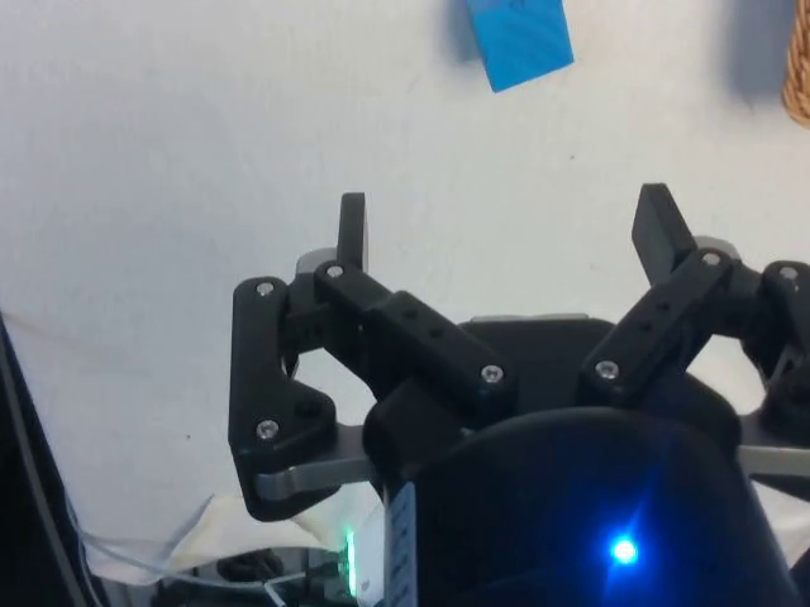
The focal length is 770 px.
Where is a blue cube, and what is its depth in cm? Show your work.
Position in the image: (522, 43)
Edges: (477, 47), (567, 28)
Apparent size = sqrt((567 - 477)^2 + (47 - 28)^2) = 92 px
Actual size: about 5.0 cm
Distance from the camera = focal length * actual size / apparent size = 770 * 5.0 / 92 = 41.8 cm
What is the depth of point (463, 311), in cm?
62.9
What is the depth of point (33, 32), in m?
0.46
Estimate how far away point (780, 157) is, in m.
0.56
